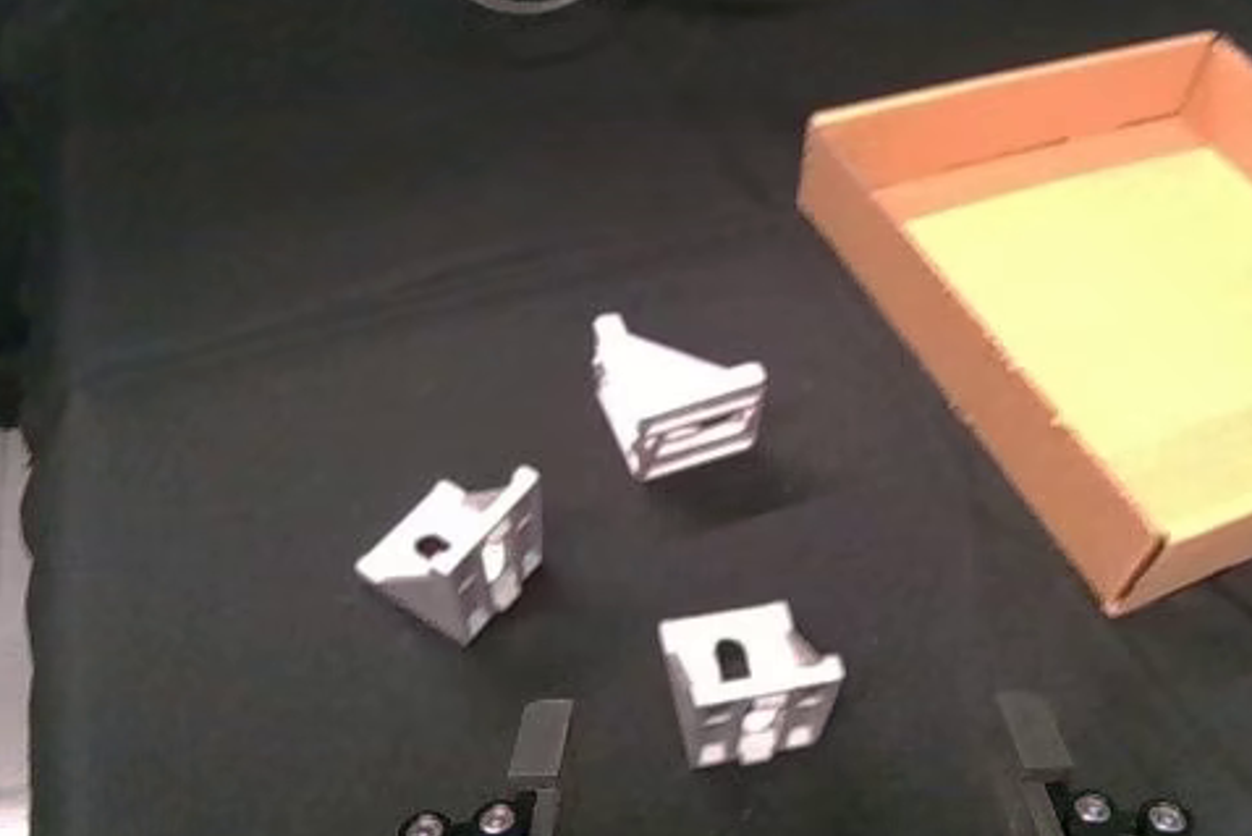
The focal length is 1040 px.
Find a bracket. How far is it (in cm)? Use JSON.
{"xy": [462, 551], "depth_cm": 25.0}
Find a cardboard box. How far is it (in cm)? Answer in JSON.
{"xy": [1214, 334], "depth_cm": 38.0}
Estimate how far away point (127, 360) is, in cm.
33.2
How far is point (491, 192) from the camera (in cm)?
39.8
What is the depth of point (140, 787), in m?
0.248
